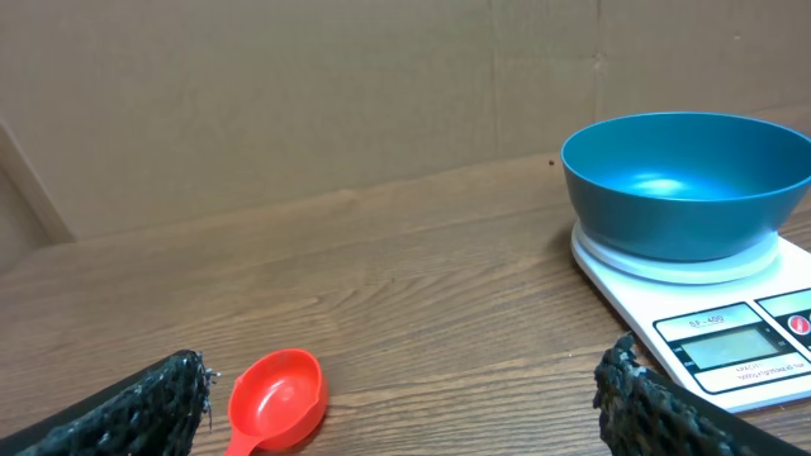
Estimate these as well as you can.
fingertips to the blue bowl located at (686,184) under 20 cm? Answer yes or no. No
Please report the distance between the fingertips and the white scale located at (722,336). Answer in centimeters. Number only. 26.7
Is the red measuring scoop left or right of the gripper, and by how much? Answer in centimeters. left: 9.1
